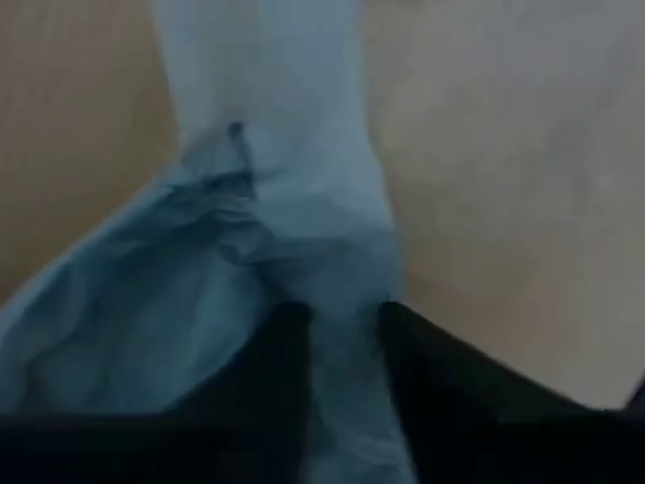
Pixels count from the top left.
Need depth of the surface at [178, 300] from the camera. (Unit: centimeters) 10.2 cm.
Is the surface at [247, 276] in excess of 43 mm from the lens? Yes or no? Yes.
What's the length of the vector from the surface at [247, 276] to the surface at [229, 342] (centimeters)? 1.7 cm.
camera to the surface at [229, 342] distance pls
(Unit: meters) 0.105 m.
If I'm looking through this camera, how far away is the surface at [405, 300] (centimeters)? 10.3 cm.
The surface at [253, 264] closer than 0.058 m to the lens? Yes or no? No.
